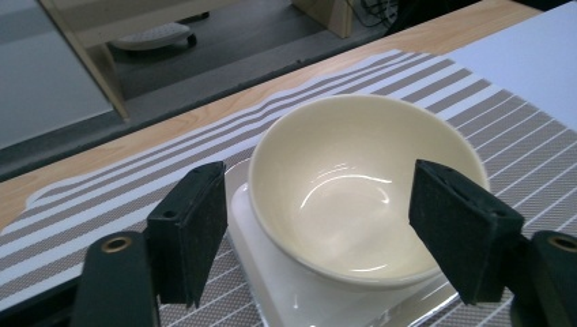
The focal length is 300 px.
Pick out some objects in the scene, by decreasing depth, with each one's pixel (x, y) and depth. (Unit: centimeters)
1. white paper sheet: [535, 59], 31.4 cm
2. cream bowl: [330, 181], 23.4 cm
3. striped placemat: [530, 158], 23.3 cm
4. white tray: [285, 293], 18.2 cm

